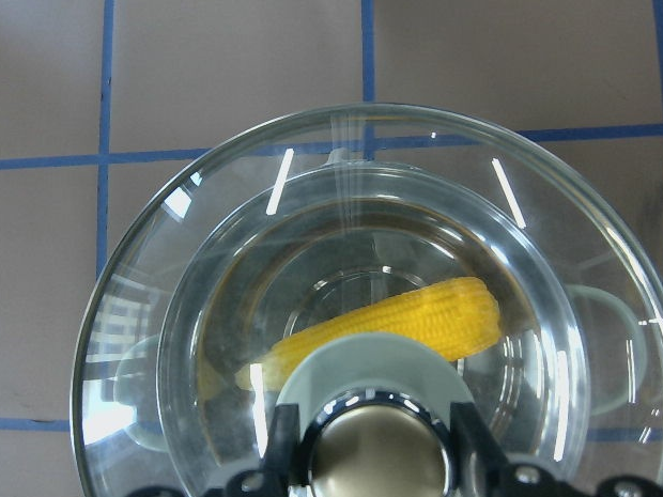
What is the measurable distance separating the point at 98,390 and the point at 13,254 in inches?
12.80

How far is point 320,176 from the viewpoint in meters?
0.23

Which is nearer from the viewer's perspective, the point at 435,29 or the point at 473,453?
the point at 473,453

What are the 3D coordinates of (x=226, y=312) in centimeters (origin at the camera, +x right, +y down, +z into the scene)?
(-5.3, 3.3, 25.2)

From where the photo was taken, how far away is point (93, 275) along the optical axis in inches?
17.75

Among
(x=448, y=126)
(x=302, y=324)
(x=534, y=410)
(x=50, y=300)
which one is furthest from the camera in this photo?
(x=50, y=300)

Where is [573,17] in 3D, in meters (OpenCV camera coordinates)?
(0.204, -0.194, 0.408)

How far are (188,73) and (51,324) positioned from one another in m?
0.26

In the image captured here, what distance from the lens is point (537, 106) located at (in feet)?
1.33

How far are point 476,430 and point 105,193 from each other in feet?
1.37

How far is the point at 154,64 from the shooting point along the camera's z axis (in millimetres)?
461

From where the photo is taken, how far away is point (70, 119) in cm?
46.8

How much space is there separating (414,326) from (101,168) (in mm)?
343

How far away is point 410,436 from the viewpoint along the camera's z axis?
0.444 ft

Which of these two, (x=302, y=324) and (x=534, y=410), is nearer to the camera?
(x=534, y=410)

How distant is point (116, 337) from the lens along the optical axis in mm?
215

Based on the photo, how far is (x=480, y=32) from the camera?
419 millimetres

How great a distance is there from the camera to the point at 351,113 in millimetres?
205

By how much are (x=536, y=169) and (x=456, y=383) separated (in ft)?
0.31

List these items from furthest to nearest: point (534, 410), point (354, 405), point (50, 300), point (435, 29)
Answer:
point (50, 300) > point (435, 29) > point (534, 410) > point (354, 405)

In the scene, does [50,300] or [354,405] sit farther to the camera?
[50,300]

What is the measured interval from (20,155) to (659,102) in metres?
0.57

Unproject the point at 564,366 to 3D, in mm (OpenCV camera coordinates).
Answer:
(104, 53, 220)
